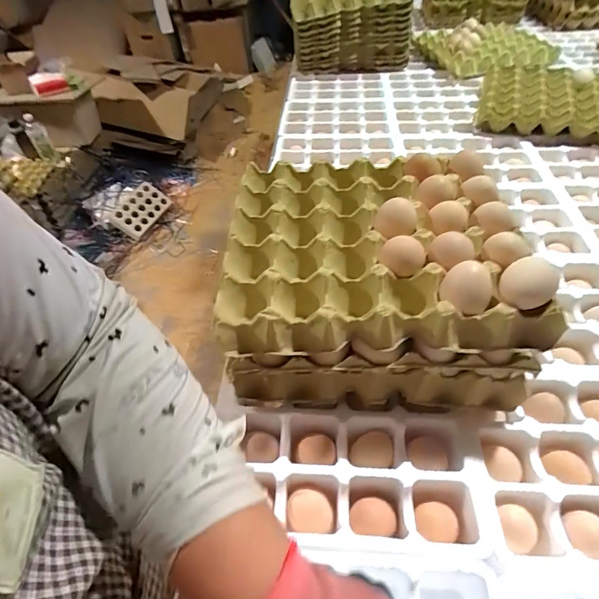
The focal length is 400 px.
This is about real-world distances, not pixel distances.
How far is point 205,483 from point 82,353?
10.5cm

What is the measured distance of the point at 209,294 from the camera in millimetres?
1858

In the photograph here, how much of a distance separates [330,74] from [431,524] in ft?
3.506

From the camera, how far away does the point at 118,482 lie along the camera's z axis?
9.01 inches

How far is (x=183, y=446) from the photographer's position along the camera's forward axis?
9.28 inches

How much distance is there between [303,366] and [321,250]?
0.120 meters

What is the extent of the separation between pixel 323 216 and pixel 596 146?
0.684 meters

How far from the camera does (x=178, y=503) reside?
8.61 inches

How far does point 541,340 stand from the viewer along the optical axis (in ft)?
1.098

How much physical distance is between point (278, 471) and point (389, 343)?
15.9 centimetres

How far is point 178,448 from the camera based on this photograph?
23.5 centimetres

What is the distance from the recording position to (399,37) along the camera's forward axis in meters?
1.022

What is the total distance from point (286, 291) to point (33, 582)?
26.4 centimetres

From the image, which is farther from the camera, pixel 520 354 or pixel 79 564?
pixel 520 354

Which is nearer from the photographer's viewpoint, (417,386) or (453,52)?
(417,386)

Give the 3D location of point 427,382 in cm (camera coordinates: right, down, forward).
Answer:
(12.6, 8.2, 39.7)

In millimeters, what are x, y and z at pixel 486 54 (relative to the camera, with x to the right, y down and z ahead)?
(475, -621, 1022)

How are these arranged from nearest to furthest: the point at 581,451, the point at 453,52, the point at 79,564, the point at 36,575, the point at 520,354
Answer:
the point at 36,575 < the point at 79,564 < the point at 520,354 < the point at 581,451 < the point at 453,52

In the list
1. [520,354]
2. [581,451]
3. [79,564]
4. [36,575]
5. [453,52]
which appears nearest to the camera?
[36,575]

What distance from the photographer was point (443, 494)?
0.373 m

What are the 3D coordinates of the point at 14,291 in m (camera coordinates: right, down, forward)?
(-0.146, -0.004, 0.206)

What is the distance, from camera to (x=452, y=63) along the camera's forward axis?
1.052 meters

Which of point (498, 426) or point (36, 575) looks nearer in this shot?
point (36, 575)
